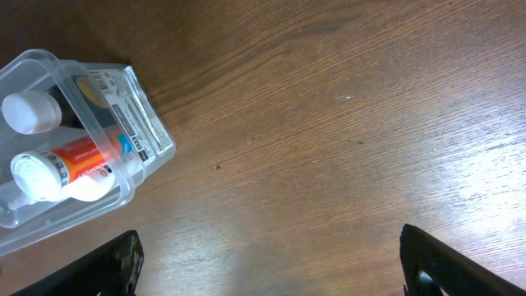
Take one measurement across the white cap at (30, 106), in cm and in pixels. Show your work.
True size ≈ 3.1 cm
Edge pixels: (29, 91), (34, 133)
Size in the image = √((34 − 29)² + (133 − 91)²) = 42 px
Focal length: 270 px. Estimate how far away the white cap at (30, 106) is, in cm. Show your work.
Depth = focal length × true size ÷ size in the image = 270 × 3.1 ÷ 42 = 19.9 cm
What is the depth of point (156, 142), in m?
0.267
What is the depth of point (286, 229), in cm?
30.7
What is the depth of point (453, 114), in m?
0.230
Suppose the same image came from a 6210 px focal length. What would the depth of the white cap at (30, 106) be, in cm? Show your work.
Depth = focal length × true size ÷ size in the image = 6210 × 3.1 ÷ 42 = 458.4 cm
